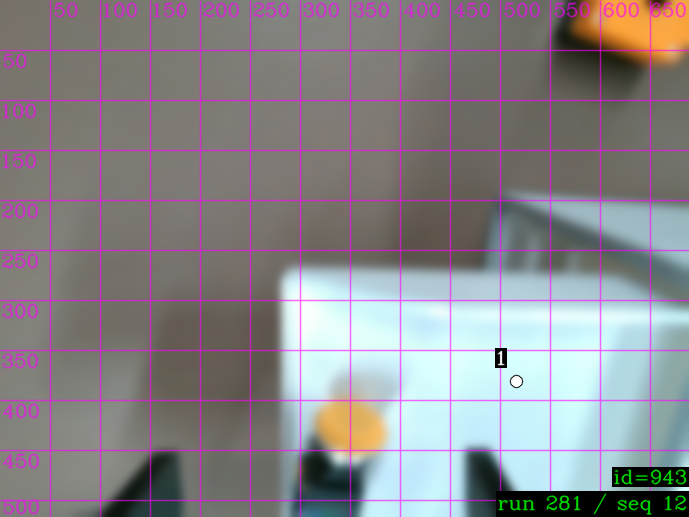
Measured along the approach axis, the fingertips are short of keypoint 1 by 7.7 centimeters.
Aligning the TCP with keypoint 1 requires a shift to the right.
